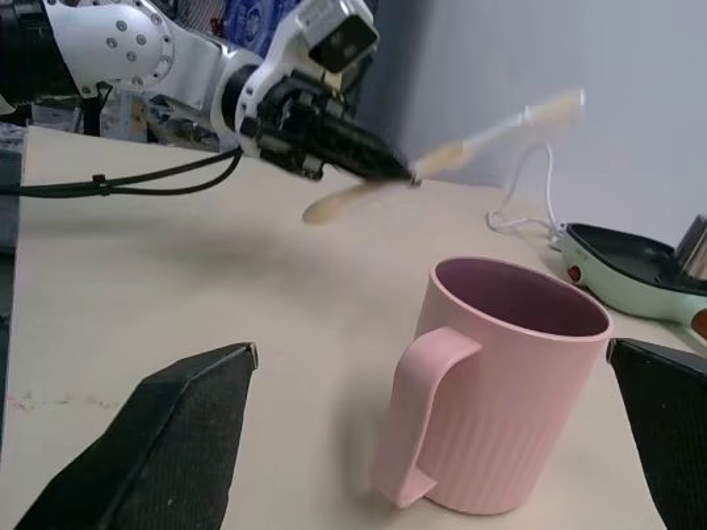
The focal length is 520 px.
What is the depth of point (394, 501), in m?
0.21
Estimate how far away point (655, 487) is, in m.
0.09
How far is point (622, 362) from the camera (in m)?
0.10
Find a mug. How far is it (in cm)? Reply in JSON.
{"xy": [494, 389], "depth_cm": 20.2}
